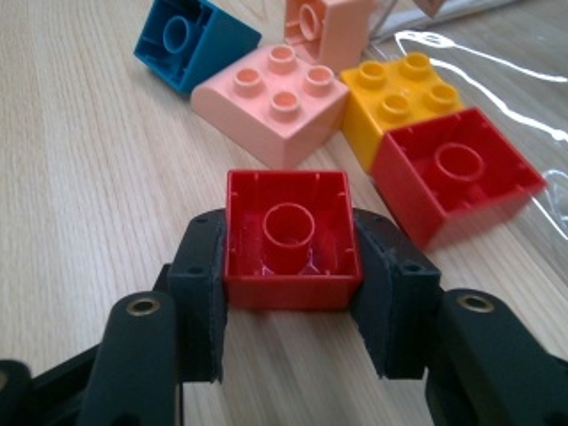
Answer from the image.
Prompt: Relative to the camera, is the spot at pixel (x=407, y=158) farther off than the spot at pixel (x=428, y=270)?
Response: yes

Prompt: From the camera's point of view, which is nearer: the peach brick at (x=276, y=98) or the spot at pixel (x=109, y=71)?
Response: the peach brick at (x=276, y=98)

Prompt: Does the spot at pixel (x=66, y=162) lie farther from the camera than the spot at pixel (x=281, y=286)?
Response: yes

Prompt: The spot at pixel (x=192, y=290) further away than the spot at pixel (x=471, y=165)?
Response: no

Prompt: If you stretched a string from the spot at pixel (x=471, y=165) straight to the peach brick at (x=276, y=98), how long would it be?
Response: 5.9 centimetres

